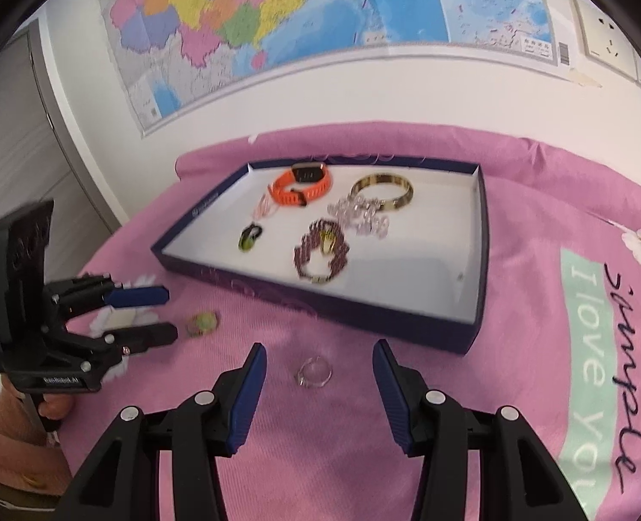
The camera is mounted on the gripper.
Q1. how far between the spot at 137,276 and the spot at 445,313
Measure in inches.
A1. Approx. 12.9 inches.

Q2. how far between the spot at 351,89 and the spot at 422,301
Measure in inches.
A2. Approx. 11.9 inches.

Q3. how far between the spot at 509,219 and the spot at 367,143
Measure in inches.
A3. Approx. 8.4 inches.

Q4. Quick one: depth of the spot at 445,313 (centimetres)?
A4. Approx. 14.5 centimetres.

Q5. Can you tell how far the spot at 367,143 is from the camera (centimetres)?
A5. Approx. 32.8 centimetres.

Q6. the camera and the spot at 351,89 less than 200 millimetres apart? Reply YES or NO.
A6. NO.

